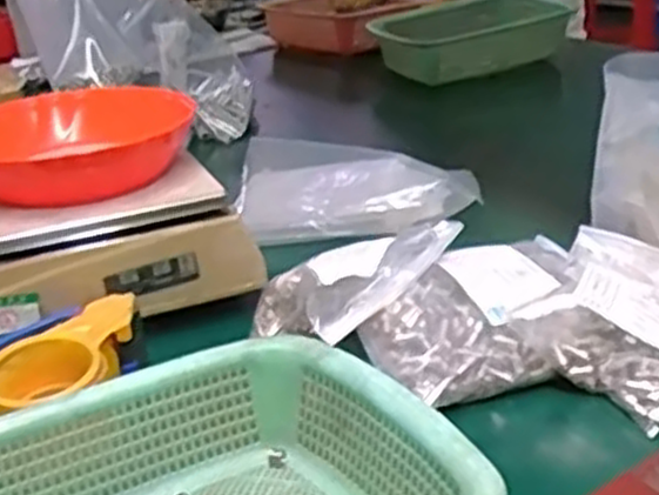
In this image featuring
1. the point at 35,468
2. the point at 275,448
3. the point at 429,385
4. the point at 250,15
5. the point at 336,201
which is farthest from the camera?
the point at 250,15

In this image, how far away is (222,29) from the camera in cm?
188.5

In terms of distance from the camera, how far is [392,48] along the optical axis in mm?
1483

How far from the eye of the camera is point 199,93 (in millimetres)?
1261

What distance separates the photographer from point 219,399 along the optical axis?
0.539 meters

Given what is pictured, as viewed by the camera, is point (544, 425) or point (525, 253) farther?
point (525, 253)

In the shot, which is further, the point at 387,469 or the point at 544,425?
the point at 544,425

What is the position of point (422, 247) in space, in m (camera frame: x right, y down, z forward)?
(0.072, 0.000, 0.699)

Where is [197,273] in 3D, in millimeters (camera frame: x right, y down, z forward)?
(-108, 21, 726)

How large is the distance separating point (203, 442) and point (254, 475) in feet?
0.121

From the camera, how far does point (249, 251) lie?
740 mm

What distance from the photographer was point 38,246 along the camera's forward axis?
680mm

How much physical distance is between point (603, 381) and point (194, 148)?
79.9 centimetres

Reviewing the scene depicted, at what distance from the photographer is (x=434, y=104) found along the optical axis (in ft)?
4.690

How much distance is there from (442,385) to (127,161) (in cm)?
30.6

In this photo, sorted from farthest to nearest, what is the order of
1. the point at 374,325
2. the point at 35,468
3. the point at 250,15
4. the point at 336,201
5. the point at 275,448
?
the point at 250,15, the point at 336,201, the point at 374,325, the point at 275,448, the point at 35,468

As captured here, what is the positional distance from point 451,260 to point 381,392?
0.223 m

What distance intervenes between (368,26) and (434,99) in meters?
0.168

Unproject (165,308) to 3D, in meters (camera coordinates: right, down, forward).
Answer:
(-0.136, 0.051, 0.731)

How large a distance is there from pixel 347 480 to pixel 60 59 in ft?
3.416

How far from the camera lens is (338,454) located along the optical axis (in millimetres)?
525

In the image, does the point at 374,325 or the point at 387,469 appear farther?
the point at 374,325

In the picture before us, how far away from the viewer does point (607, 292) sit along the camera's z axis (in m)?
0.604
